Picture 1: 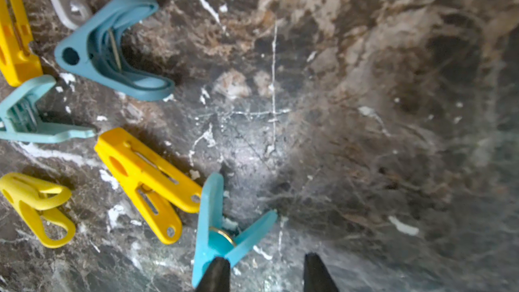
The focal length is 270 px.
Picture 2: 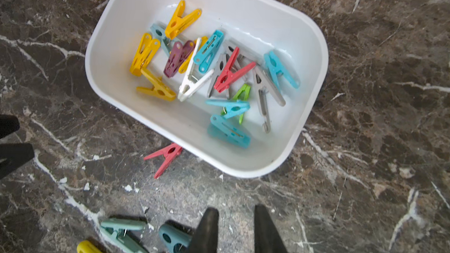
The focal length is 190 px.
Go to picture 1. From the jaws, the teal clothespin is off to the left as seen in the photo.
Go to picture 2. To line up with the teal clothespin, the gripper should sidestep left.
